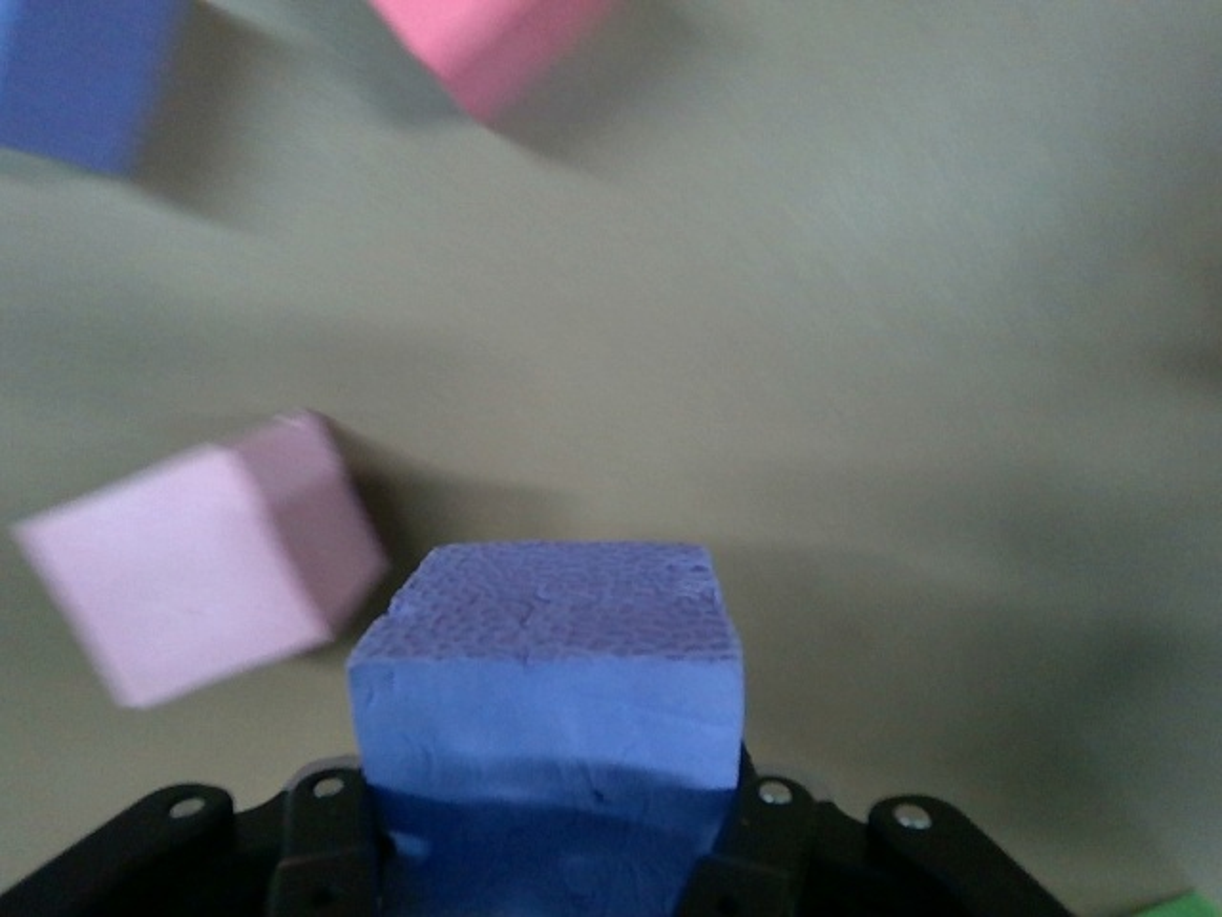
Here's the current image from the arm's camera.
> Is the pink block @ (222, 562) less than 3 cm wide?
No.
> For the pink block @ (222, 562) to end up at the purple block @ (548, 688), does it shift right or left?
Right.
> So to get the purple block @ (548, 688) to the pink block @ (222, 562), are we moving it closer to the camera or farther from the camera?
Farther.
